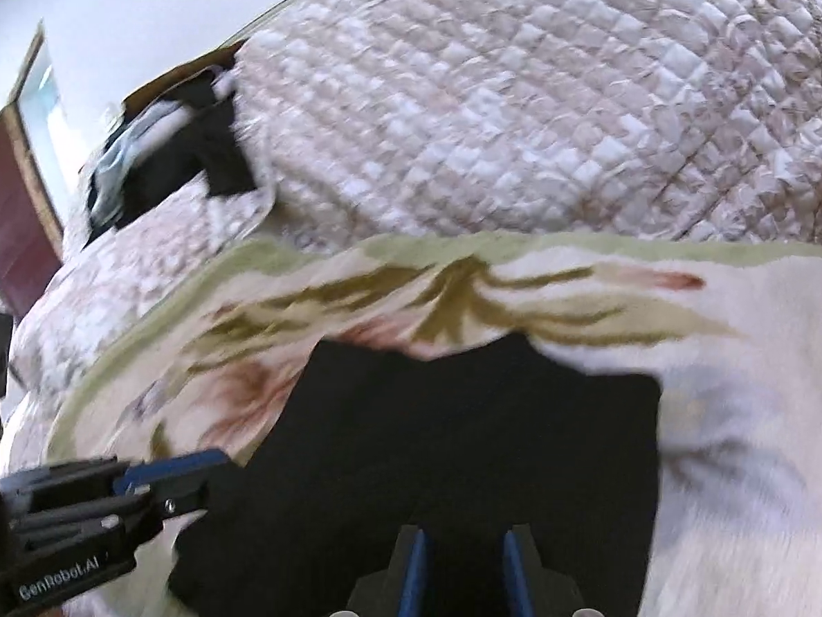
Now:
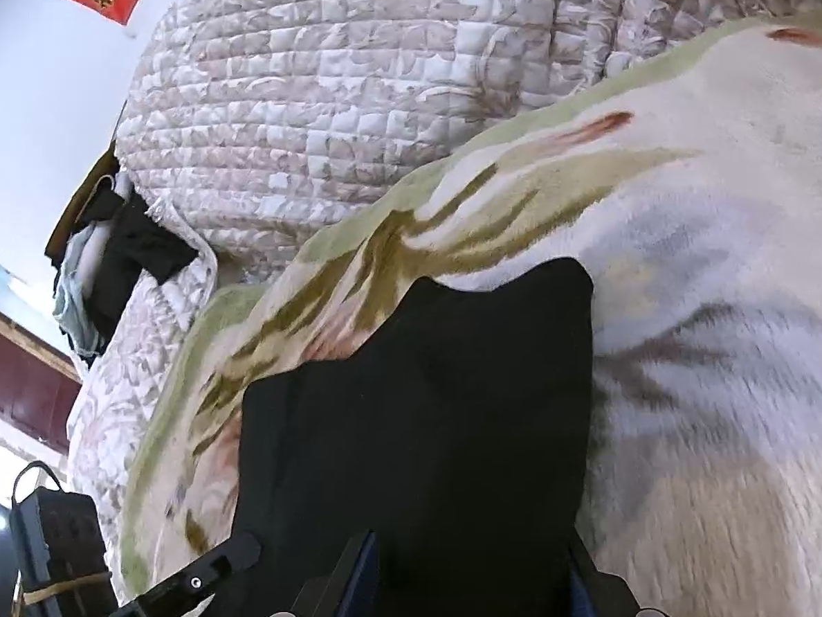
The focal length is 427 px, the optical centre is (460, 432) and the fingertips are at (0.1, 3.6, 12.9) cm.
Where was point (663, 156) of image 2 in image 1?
[724, 330]
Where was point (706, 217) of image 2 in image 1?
[742, 385]
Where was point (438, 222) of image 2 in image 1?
[517, 288]
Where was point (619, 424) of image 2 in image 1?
[663, 494]
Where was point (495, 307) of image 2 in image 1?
[587, 384]
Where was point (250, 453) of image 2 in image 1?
[303, 403]
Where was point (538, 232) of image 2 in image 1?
[617, 340]
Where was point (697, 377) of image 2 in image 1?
[719, 479]
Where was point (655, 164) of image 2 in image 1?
[718, 333]
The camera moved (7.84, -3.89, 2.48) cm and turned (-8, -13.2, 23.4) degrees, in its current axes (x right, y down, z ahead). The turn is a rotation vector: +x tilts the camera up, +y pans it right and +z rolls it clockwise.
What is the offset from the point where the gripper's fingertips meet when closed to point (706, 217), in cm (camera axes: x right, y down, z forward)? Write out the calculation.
In image 1: (742, 385)
Lens distortion: too large to triangulate
Estimated depth: about 13.0 cm
Right of the camera: about 9.6 cm
Down from the camera: about -8.4 cm
From the fingertips = (right, down, depth) - fingertips = (9.6, -8.4, 13.0) - (0.1, 3.6, 12.9) = (9.5, -12.0, 0.1) cm
Would closing now pinch that exact spot? no
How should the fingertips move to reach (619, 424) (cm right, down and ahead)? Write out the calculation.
In image 1: (663, 494)
Lens distortion: too large to triangulate
Estimated depth: about 12.5 cm
Right of the camera: about 4.9 cm
Down from the camera: about -0.2 cm
From the fingertips = (right, down, depth) - fingertips = (4.9, -0.2, 12.5) - (0.1, 3.6, 12.9) = (4.8, -3.8, -0.4) cm
Would closing now pinch that exact spot? no
